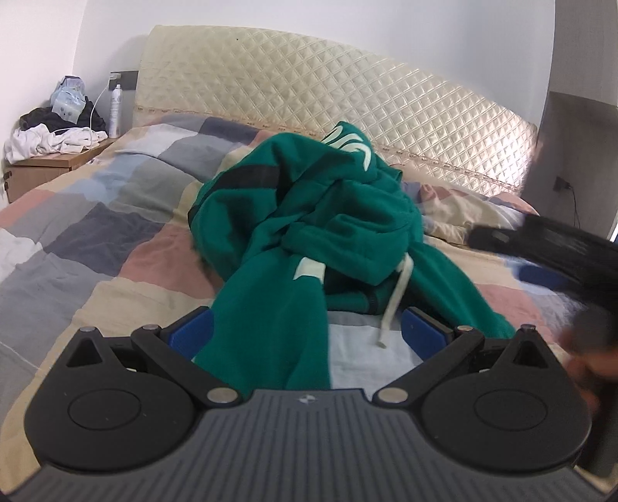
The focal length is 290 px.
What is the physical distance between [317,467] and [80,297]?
365mm

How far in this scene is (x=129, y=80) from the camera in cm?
88.9

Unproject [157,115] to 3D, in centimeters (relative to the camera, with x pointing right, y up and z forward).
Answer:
(-56.3, 47.7, 89.1)

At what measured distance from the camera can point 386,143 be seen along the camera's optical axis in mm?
968

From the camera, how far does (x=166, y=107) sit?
88.8 cm

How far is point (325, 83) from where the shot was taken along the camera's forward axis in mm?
883

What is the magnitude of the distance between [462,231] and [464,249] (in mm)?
56

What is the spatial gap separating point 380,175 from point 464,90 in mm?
836

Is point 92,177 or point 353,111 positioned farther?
point 353,111

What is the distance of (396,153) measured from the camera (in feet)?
3.227

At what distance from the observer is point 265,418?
0.052m

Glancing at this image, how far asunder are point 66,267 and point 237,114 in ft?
2.586

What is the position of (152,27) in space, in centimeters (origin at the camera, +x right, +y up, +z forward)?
(-65.4, 90.6, 82.1)

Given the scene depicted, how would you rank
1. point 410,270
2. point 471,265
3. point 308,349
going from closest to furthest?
point 308,349
point 410,270
point 471,265

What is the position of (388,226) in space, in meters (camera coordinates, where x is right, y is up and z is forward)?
(0.097, 0.022, 0.345)

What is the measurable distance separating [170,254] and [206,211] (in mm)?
125

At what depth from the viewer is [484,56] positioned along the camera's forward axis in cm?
92.4

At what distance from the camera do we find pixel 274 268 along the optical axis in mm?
301

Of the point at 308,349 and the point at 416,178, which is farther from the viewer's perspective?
the point at 416,178

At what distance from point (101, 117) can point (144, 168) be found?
2.441ft

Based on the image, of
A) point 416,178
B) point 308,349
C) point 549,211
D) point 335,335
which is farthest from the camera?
point 549,211

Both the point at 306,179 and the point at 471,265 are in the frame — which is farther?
the point at 471,265

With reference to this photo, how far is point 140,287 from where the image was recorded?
32.0cm
